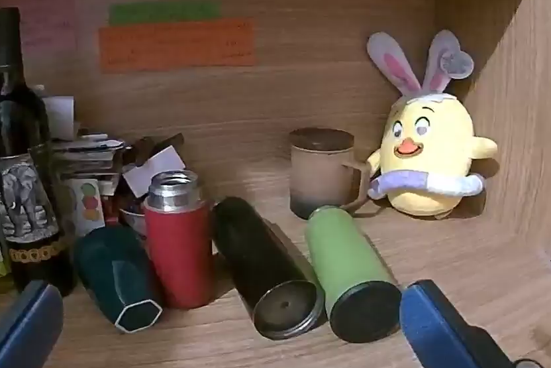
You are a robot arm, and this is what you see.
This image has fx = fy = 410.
Query: For a person standing opposite the camera and facing it, which side of the black flask at (266, 277) is the yellow chick plush on from their point of view, left or right?
Result: Left.
Query: Viewing this photo on a small screen that starts at the top and scrolls down, which of the wine bottle at (21, 164) or the dark teal hexagonal cup at (120, 280) comes into view last?
Result: The dark teal hexagonal cup.
Query: Looking at this photo, which side of the lidded mug holds the wine bottle at (21, 164), left or right?
Result: Left.
Query: Suppose the robot spins its wrist half a turn around the camera's viewing axis. Would the dark teal hexagonal cup at (120, 280) then appear left or right of the lidded mug?
Result: Right.
Query: If pixels are streamed from the bottom row upward, does the green cup at (355, 285) arrive after the yellow chick plush?
Result: No.
Query: Tracing a straight line with your finger from the red flask at (177, 237) toward the yellow chick plush, do you move left or right?
Result: Right.
